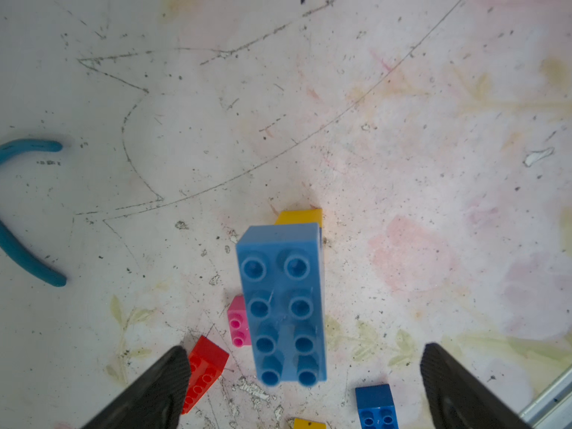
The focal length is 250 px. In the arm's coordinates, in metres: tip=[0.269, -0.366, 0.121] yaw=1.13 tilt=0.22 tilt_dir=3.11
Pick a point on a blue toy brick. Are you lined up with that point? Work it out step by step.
Blue toy brick: pixel (281, 302)
Where the gripper would land: (306, 349)
Gap right in the image ≈ -0.011 m
Gap up in the image ≈ 0.018 m
Image right, in the arm's axes = (cos(yaw), sin(yaw)) = (cos(1.13), sin(1.13)) = (0.427, 0.904)
Image up, in the arm's axes = (-sin(yaw), cos(yaw)) = (-0.904, 0.427)
Move = gap right × image right + gap up × image up = -0.011 × (0.427, 0.904) + 0.018 × (-0.904, 0.427) = (-0.021, -0.002) m
Target = tip + move = (0.269, -0.366) + (-0.021, -0.002) = (0.248, -0.368) m
Distance to move = √((-0.021)² + (-0.002)²) = 0.021 m
Lined up (within 0.02 m)? 0.021 ≥ 0.02, so no
